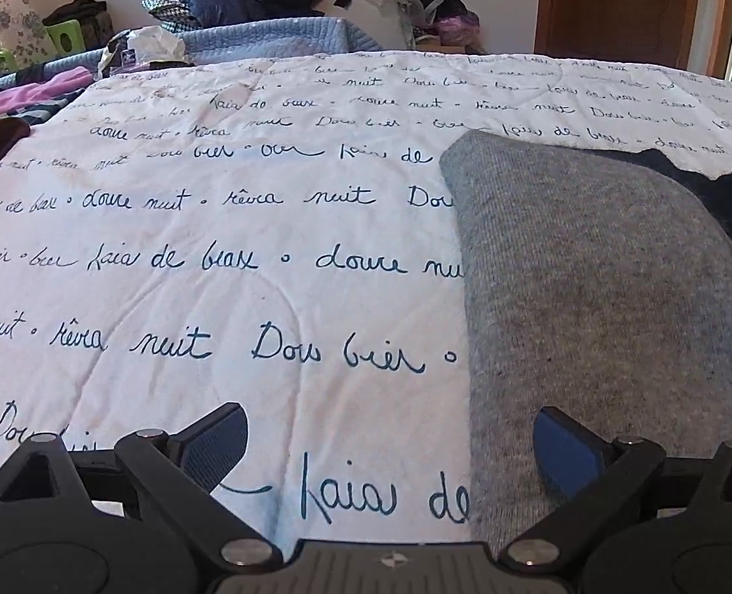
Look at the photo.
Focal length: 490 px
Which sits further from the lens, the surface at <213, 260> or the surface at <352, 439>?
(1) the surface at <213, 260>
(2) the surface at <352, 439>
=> 1
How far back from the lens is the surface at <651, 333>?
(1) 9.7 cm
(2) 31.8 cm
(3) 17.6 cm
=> 3
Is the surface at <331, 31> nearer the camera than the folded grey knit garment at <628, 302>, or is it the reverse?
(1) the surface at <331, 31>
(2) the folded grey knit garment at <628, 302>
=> 2
